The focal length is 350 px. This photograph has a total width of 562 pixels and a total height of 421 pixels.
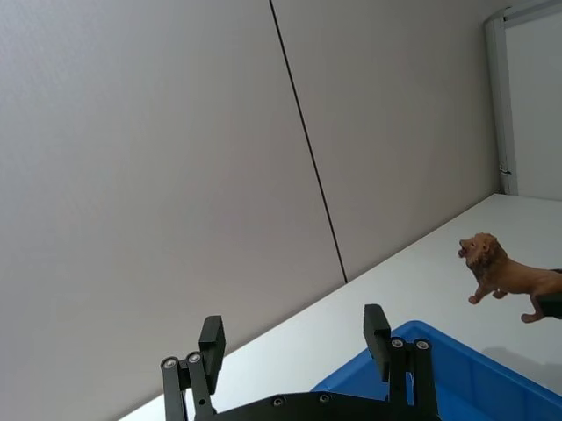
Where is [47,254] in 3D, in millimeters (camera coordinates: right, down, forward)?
(-266, 56, 389)

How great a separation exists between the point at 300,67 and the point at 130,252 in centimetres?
34.9

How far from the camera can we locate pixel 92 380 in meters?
0.426

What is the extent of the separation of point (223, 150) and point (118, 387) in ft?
1.108

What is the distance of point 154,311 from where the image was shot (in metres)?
0.454

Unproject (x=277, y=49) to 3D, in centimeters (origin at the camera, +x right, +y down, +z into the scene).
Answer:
(-0.8, -22.1, 48.9)

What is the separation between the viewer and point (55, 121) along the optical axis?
0.378m

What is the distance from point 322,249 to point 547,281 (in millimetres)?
328

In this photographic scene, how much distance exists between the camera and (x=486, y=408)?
1.032ft

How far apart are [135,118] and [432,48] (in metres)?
0.522

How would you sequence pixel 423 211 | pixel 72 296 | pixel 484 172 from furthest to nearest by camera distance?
pixel 484 172
pixel 423 211
pixel 72 296

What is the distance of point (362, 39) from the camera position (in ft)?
1.801

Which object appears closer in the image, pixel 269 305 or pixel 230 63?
pixel 230 63

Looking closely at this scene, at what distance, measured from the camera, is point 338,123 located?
55.3 cm

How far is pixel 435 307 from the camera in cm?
48.2

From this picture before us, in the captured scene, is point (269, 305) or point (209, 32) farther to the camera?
point (269, 305)

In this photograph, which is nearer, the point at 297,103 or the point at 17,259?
the point at 17,259

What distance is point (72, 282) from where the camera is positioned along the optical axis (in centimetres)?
40.3

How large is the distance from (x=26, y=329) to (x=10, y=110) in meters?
0.241

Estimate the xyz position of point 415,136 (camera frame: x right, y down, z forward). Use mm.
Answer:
(244, -126, 632)

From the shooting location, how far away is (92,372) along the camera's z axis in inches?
16.72

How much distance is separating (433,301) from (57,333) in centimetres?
48.9

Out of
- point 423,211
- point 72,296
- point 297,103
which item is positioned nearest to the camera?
point 72,296
